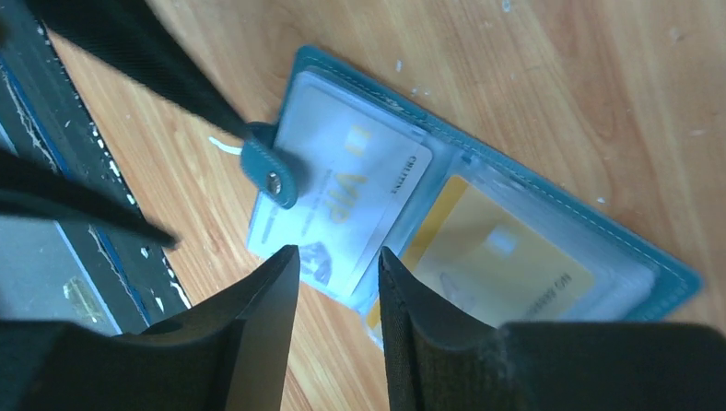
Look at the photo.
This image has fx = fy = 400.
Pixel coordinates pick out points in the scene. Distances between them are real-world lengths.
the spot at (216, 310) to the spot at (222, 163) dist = 14.0 centimeters.
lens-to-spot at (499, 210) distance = 13.0 centimeters.
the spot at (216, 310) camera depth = 8.5 centimeters.
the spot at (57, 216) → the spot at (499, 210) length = 13.4 centimeters.
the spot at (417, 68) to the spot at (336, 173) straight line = 5.1 centimeters.
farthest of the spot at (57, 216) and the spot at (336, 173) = The spot at (336, 173).
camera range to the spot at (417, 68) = 14.3 centimeters.
